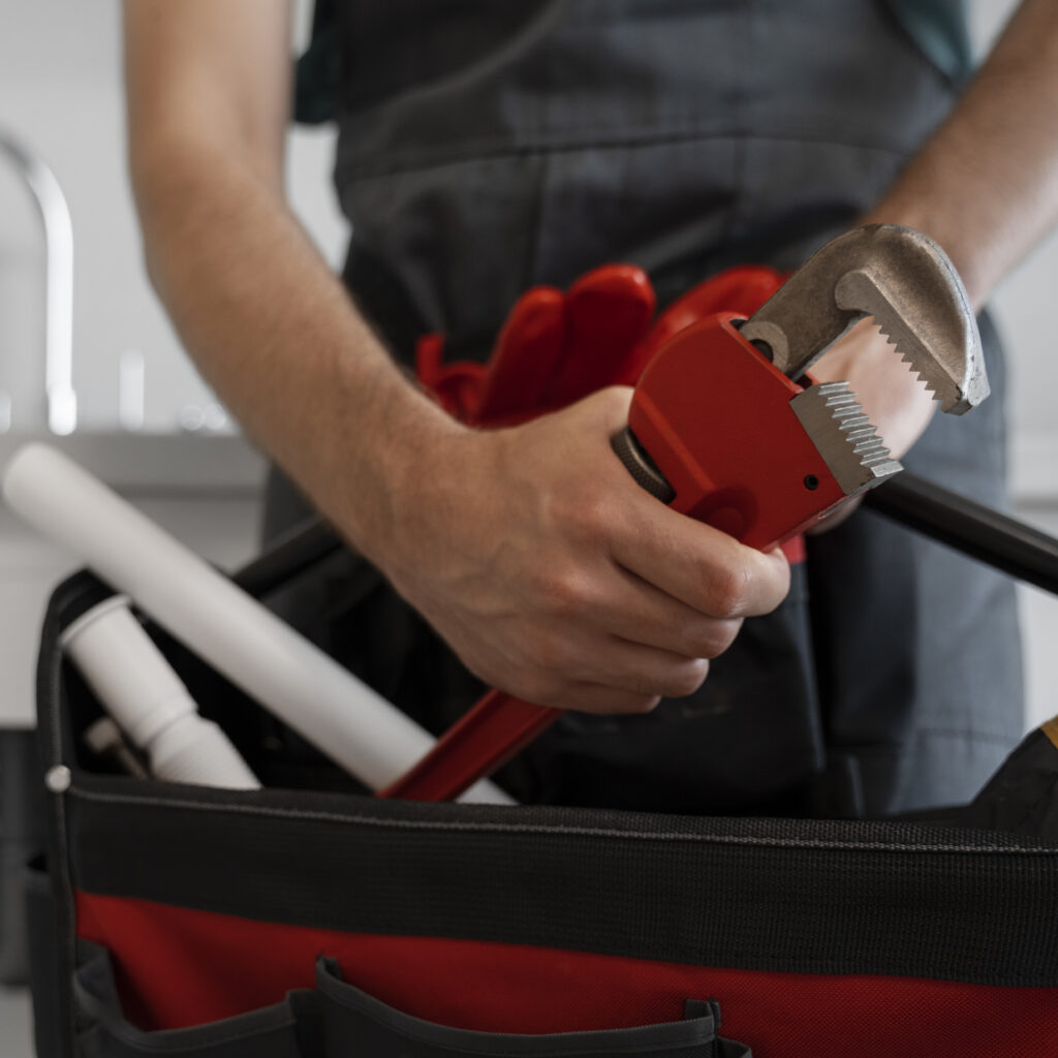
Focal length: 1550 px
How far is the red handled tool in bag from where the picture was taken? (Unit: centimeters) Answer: The red handled tool in bag is at a depth of 59.3 cm.
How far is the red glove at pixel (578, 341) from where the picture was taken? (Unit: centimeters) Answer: The red glove at pixel (578, 341) is at a depth of 73.6 cm.
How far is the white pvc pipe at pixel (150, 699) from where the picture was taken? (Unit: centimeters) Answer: The white pvc pipe at pixel (150, 699) is at a depth of 75.9 cm.
